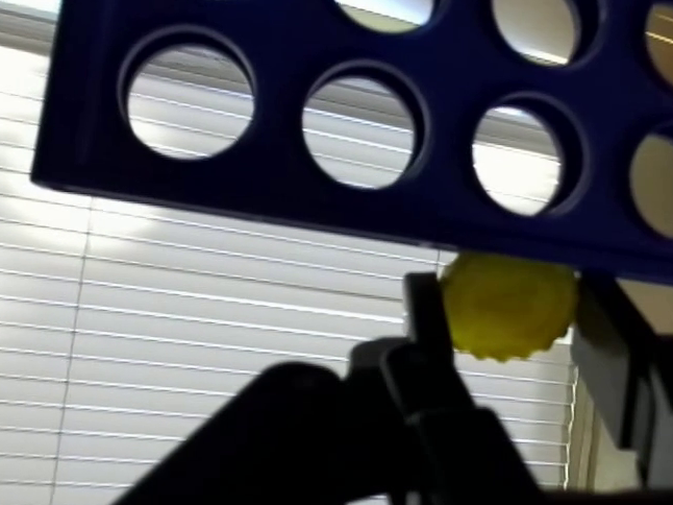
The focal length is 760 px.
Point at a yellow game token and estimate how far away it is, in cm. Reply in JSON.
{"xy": [506, 309], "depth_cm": 15.8}
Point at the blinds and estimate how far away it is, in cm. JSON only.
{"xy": [141, 418], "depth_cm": 67.5}
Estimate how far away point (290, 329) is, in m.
0.723
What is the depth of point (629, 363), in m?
0.134
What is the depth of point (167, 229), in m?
0.691
